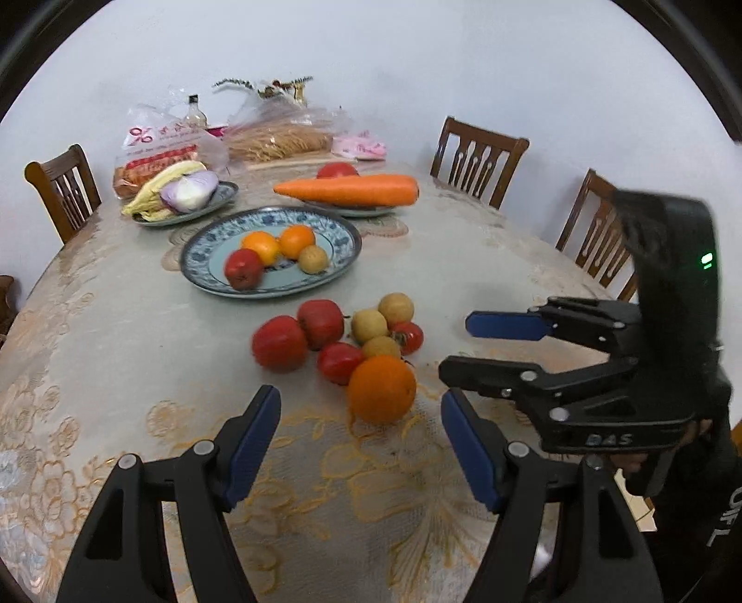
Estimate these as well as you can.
If you set aside whichever of the tomato at (279, 342) and the long carrot is farther from the camera, is the long carrot what remains?
[a] no
[b] yes
a

If the camera swivels sideways, in which direction, right or left, does the blue-patterned plate at (204, 254) get centred before it is lost?
[a] right
[b] left
b

Is the bottle at (199, 116)'s pixel column index in the image lower than the long carrot's?
[a] yes
[b] no
a

If a zoomed-in crop is centered on the bottle at (199, 116) and I want it on the long carrot instead, which way do I slide the crop, right or left?
[a] left
[b] right
b

